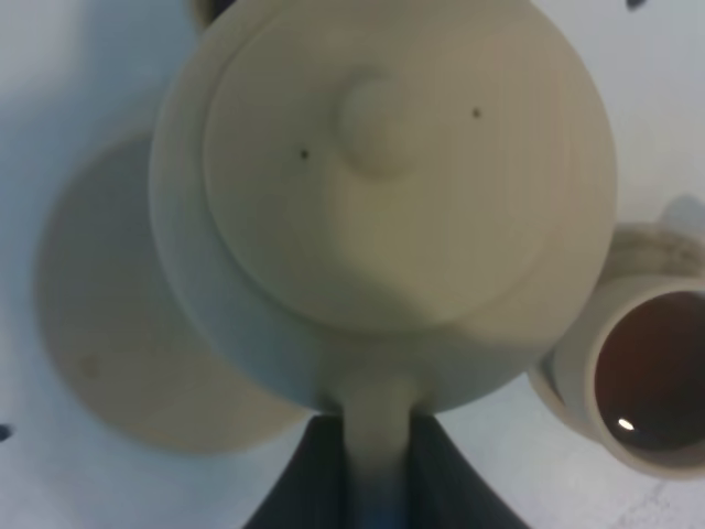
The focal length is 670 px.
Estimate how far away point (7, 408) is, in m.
0.24
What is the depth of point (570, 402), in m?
0.21
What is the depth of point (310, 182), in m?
0.10
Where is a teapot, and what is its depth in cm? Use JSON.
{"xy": [386, 198], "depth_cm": 10.4}
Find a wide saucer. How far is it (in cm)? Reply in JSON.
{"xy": [105, 332], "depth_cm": 22.7}
